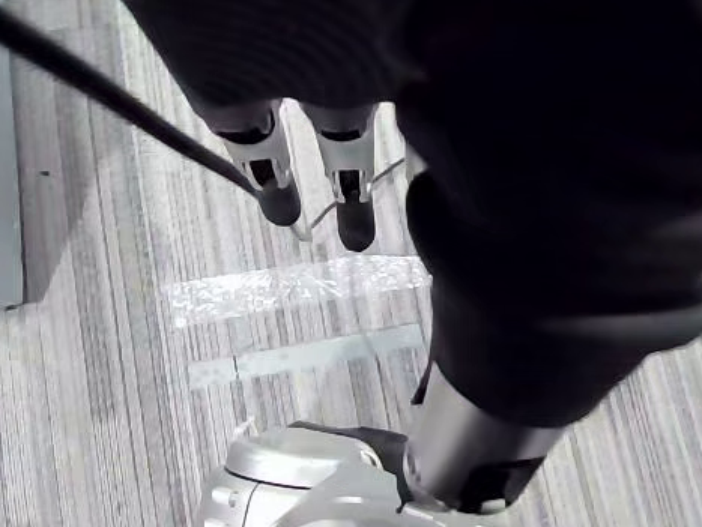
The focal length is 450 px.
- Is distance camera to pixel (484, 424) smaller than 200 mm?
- yes
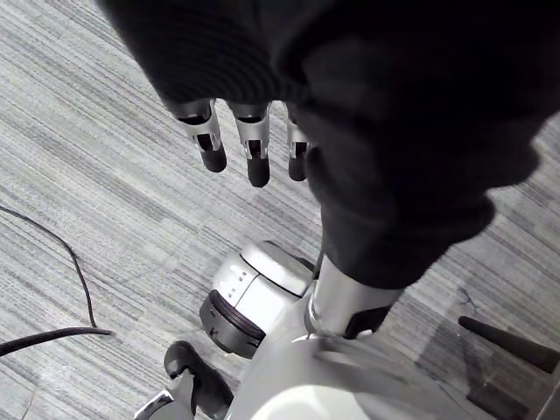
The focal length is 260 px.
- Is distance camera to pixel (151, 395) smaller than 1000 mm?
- yes
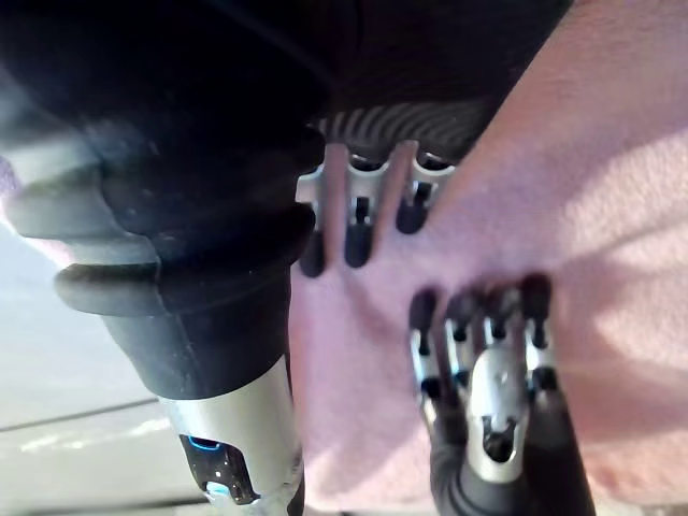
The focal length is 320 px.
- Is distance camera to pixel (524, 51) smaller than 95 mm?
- yes
